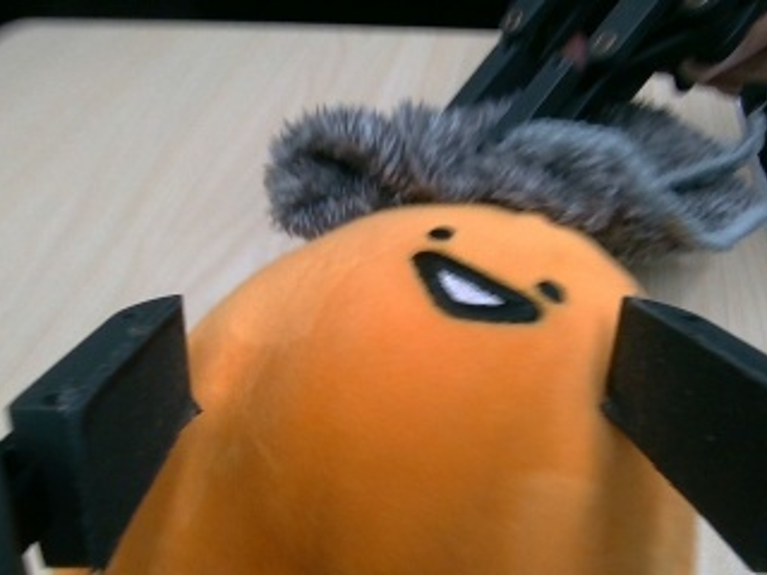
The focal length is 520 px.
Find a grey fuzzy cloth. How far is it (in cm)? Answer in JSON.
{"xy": [626, 176], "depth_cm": 13.2}
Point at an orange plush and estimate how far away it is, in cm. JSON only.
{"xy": [399, 446], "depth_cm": 8.8}
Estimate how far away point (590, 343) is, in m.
0.097
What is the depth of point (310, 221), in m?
0.148
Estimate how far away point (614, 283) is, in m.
0.109
